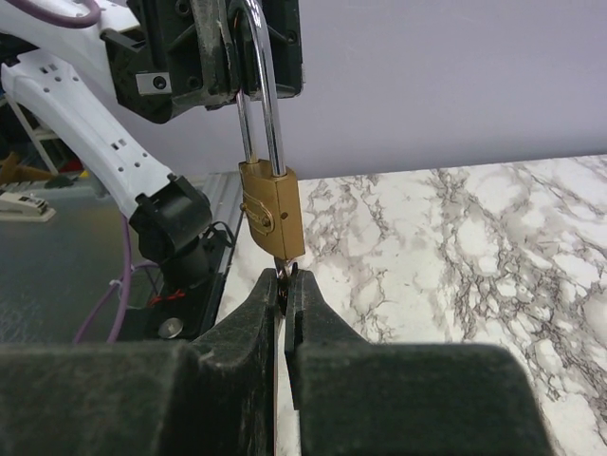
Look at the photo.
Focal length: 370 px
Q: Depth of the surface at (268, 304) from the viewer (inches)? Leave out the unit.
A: 4.1
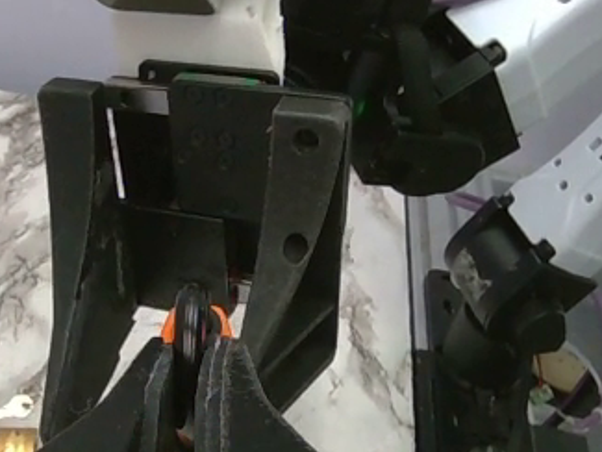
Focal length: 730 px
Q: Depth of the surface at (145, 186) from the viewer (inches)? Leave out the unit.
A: 10.3
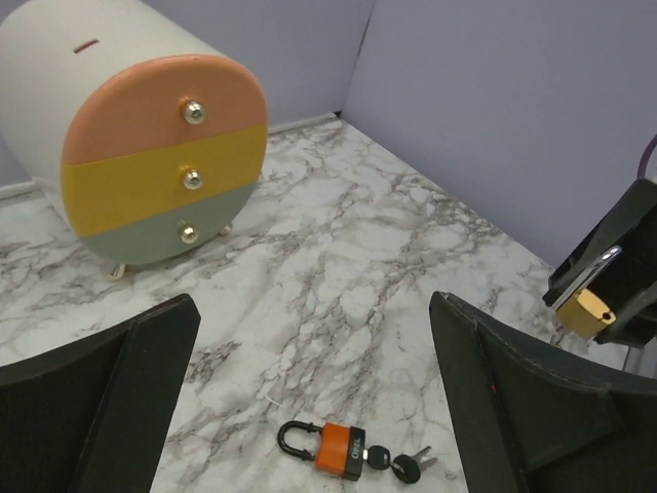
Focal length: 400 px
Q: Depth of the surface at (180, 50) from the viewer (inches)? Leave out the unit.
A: 13.7
